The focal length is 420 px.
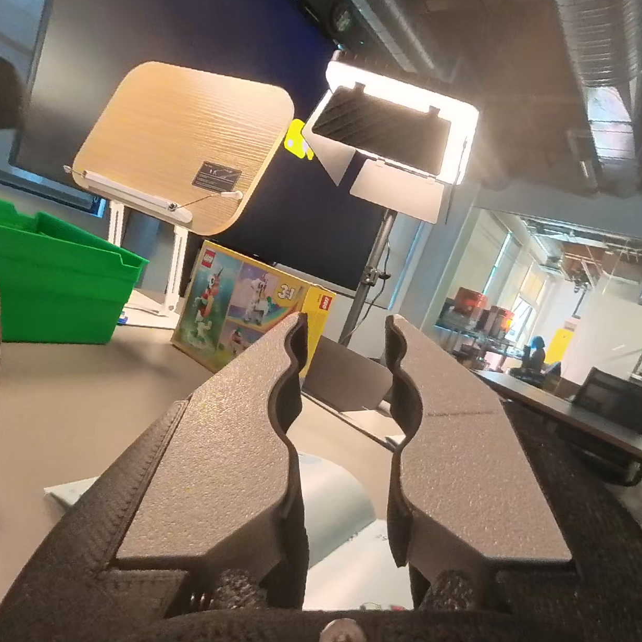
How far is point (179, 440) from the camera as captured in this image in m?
0.085

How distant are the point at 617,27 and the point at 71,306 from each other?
10.290ft

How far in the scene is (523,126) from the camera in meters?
4.463

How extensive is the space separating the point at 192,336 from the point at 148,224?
2550mm

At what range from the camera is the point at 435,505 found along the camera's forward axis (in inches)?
2.66

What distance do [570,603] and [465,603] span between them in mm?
15

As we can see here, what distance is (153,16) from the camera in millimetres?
1459

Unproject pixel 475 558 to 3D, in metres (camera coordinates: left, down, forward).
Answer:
(-0.024, 0.036, 0.059)

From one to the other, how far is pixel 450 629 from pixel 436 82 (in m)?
0.607

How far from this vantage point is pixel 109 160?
696 millimetres

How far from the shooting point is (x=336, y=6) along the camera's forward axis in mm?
1730

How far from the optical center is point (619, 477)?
2245mm

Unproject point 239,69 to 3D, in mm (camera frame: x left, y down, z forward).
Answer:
(293, -920, 1687)

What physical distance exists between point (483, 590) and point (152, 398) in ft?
1.204

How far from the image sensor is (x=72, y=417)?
1.001 ft

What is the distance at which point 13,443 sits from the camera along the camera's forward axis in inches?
10.02

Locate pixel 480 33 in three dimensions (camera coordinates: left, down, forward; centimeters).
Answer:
(-130.8, -227.0, 350.8)
